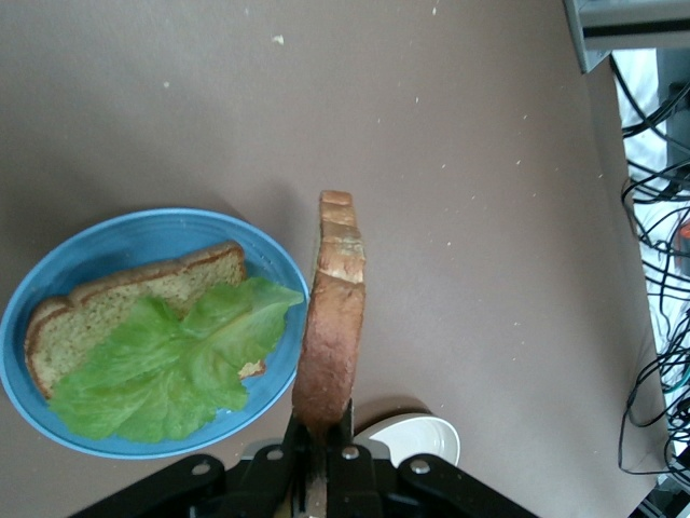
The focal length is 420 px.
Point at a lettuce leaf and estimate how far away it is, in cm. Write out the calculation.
Position in the image: (152, 383)
Edge pixels: (110, 435), (263, 278)
Apparent size = sqrt((263 - 110)^2 + (435 - 278)^2) = 219 px
Physical size: about 15.8 cm
Distance from the camera = focal length * physical size / apparent size = 420 * 15.8 / 219 = 30.3 cm
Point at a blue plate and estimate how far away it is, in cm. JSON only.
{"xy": [133, 240], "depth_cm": 27.1}
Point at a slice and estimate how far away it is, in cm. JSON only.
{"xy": [68, 324], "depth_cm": 25.9}
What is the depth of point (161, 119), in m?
0.26
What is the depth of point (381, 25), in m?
0.30
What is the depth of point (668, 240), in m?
0.59
